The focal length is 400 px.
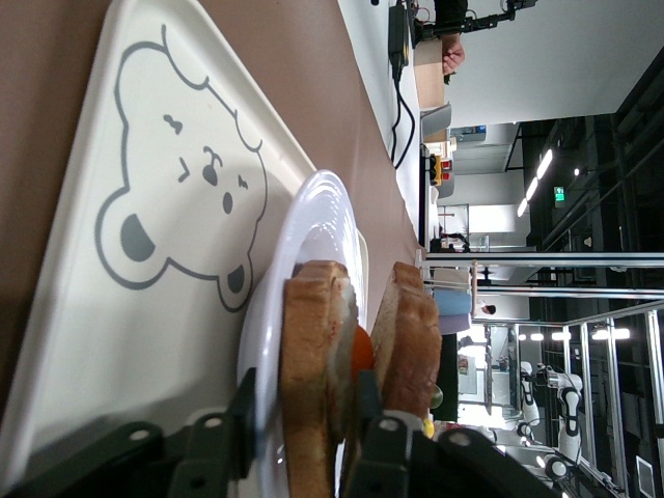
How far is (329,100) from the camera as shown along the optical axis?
14.77 inches

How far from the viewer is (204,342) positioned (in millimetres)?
178

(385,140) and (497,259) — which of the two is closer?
(385,140)

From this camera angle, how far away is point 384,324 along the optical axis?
0.197 metres

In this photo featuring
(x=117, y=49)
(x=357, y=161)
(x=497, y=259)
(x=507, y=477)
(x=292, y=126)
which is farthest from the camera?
(x=497, y=259)

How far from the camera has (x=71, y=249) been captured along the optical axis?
114 millimetres

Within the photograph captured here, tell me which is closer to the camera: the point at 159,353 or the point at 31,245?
the point at 31,245

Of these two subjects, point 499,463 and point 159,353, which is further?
point 159,353

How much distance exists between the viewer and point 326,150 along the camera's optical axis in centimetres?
36.4

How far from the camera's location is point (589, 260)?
1249mm

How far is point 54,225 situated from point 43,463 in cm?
6.4

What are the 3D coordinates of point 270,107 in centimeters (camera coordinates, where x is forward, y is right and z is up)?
(22.9, -3.7, 8.4)

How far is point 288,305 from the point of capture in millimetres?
160

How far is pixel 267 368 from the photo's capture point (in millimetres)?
142

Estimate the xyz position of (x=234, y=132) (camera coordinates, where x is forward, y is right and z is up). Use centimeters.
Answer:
(20.3, -5.1, 6.2)

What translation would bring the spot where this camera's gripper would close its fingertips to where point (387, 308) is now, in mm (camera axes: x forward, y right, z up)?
(38, 37, 35)

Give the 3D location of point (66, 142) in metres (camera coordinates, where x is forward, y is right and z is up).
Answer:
(0.117, -0.079, 0.033)

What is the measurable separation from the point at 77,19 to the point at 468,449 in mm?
168

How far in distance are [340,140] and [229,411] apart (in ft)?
1.093

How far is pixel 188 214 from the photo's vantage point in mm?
168

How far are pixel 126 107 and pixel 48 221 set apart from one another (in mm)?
47

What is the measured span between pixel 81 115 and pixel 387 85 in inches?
28.54

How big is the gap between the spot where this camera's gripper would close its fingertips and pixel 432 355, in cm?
5.4

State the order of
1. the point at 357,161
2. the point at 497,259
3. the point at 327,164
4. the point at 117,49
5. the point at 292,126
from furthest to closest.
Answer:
the point at 497,259 → the point at 357,161 → the point at 327,164 → the point at 292,126 → the point at 117,49

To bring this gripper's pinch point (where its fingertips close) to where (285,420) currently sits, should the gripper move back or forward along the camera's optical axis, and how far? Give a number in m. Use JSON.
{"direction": "back", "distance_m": 0.019}

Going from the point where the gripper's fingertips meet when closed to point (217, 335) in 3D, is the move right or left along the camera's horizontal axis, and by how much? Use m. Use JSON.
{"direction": "left", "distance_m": 0.045}

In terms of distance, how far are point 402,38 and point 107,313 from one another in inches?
33.50
